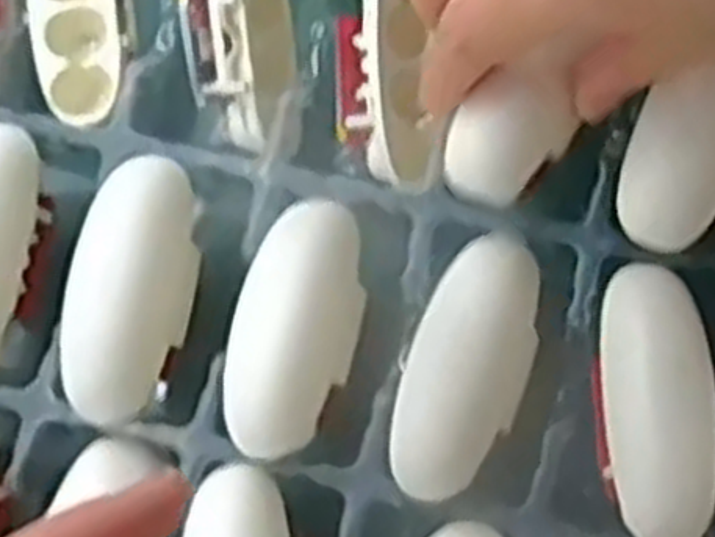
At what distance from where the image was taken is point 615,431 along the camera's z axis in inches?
10.81

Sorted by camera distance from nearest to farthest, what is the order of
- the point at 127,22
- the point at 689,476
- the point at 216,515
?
the point at 689,476, the point at 216,515, the point at 127,22

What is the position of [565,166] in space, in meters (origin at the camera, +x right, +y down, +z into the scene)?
(0.052, -0.026, 0.290)

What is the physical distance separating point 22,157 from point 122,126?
27mm

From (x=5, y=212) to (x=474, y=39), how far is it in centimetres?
14.2

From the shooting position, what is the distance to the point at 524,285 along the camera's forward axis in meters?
0.29

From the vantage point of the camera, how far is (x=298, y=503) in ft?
1.02

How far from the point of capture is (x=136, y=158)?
1.042 feet

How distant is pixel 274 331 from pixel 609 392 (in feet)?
0.28

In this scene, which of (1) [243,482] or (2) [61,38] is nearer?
(1) [243,482]

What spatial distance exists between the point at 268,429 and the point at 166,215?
6.4cm

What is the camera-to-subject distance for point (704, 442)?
0.27 m

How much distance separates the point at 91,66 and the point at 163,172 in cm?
4.2

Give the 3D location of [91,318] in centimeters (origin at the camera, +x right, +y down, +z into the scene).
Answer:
(-6.5, 1.2, 30.9)

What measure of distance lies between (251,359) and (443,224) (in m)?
0.06

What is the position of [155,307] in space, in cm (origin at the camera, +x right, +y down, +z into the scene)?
(-5.0, 1.0, 31.4)

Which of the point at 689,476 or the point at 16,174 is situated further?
the point at 16,174

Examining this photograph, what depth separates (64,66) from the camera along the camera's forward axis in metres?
0.33

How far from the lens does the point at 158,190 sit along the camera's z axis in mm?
315

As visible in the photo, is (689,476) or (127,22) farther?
(127,22)

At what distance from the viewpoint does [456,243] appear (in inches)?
11.71

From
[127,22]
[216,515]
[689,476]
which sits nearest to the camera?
[689,476]

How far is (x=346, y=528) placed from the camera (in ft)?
0.96
